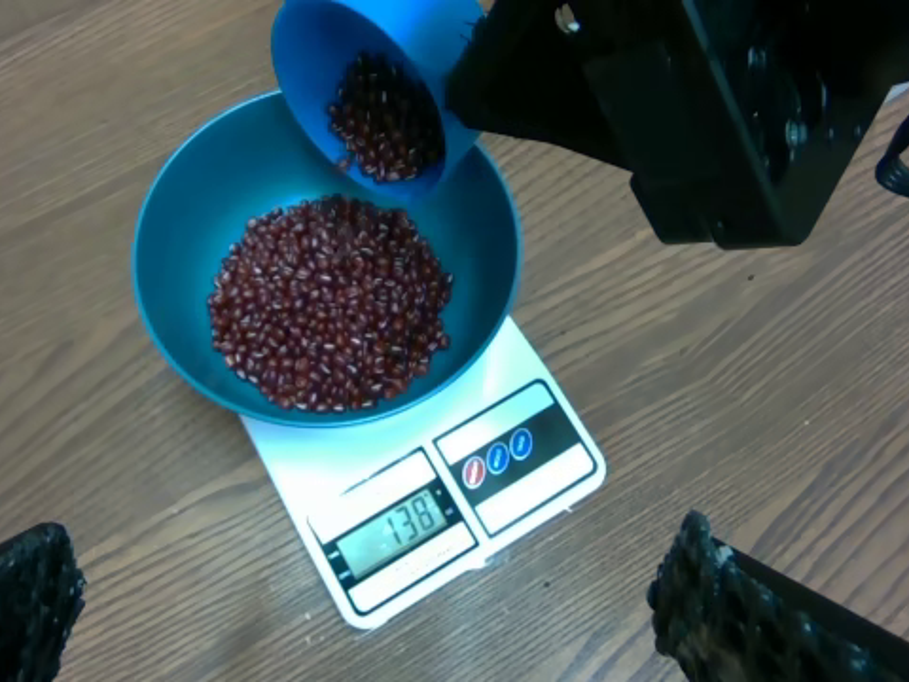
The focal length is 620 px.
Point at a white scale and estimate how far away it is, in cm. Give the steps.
Position in the image: (417, 489)
Edge pixels: (296, 529), (559, 391)
Size in the image = √((559 − 296)² + (529 − 391)²) = 297 px
Physical size ≈ 15.2 cm
Depth = focal length × physical size / size in the image = 620 × 15.2 / 297 = 31.7 cm
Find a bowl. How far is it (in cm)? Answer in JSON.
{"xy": [249, 167], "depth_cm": 31.5}
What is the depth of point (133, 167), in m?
0.405
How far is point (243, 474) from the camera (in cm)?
33.0
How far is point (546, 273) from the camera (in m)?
0.371
